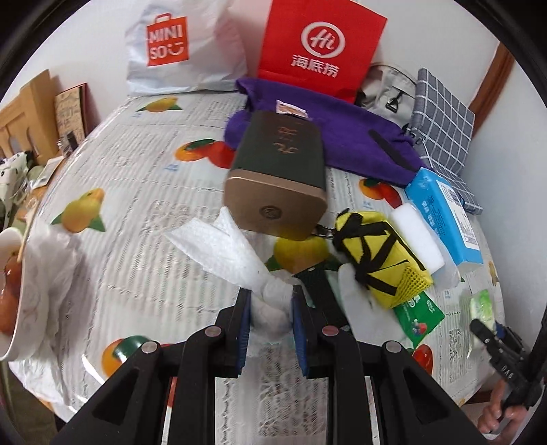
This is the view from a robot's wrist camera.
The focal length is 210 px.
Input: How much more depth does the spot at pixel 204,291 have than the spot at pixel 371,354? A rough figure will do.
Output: Approximately 0.09 metres.
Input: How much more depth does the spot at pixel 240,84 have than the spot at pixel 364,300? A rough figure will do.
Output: Approximately 0.14 metres.
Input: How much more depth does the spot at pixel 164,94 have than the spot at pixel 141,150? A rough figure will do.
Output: Approximately 0.09 metres.
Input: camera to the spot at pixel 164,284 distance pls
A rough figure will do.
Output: Approximately 0.15 metres.
